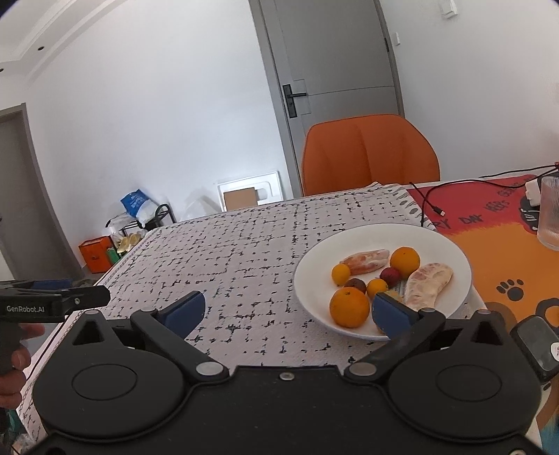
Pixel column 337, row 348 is 0 mm above the table.
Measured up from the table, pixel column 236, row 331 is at 0 mm.
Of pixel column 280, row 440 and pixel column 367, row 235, pixel column 280, row 440 is higher.
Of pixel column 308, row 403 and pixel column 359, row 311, pixel column 359, row 311 is lower.
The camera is 216 mm above the table.
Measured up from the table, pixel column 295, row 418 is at 165 mm.
